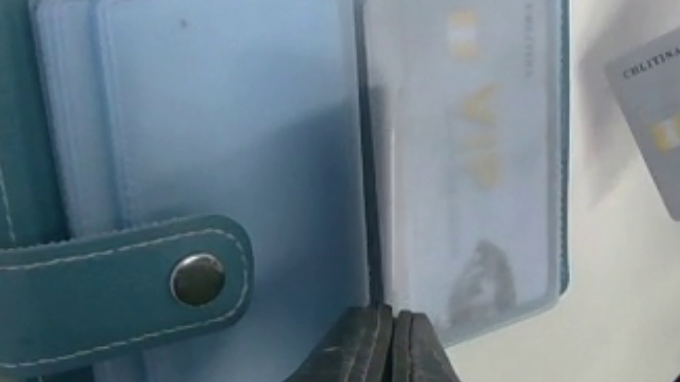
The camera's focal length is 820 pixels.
With the camera looking straight north, which compass direction, east or west, leads from the sleeved card at (472, 151) toward the snap stud?
1: west
2: east
-> 1
To check whether a tray fits between them, you run a ruler from the snap stud toward the sleeved card at (472, 151). Which way in the picture does it point, right or left?
1: right
2: left
-> 1
If you set aside whichever of the sleeved card at (472, 151) and the snap stud is farther from the camera, is the sleeved card at (472, 151) what remains?
1: no
2: yes
-> 1
If the gripper traveled in a straight line from the camera to each object, which trip would be shorter, the sleeved card at (472, 151) or the snap stud?
1: the snap stud
2: the sleeved card
-> 1
